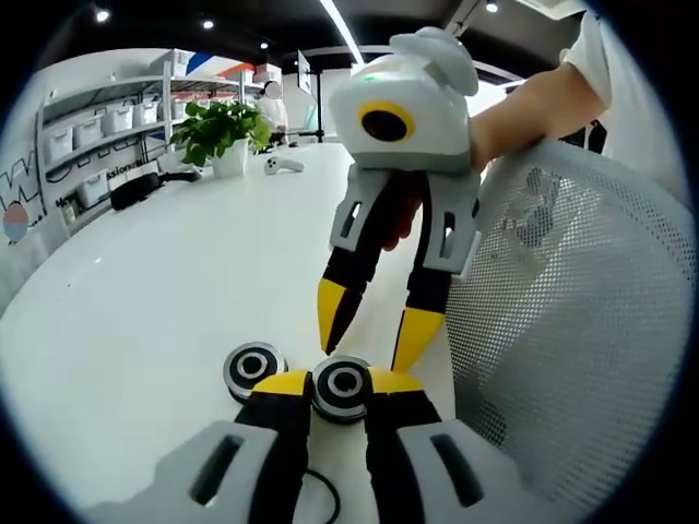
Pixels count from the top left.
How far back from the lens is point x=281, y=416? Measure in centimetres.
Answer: Approximately 6.5 centimetres.
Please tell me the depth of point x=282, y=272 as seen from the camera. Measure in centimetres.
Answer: The camera is 24.0 centimetres from point x=282, y=272.
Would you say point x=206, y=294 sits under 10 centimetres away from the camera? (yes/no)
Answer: No
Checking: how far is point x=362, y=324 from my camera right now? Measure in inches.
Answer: About 7.2 inches.
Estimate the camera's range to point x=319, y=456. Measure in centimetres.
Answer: I'd say 9.6 centimetres.
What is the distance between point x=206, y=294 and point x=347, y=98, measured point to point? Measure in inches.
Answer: Around 8.5 inches.
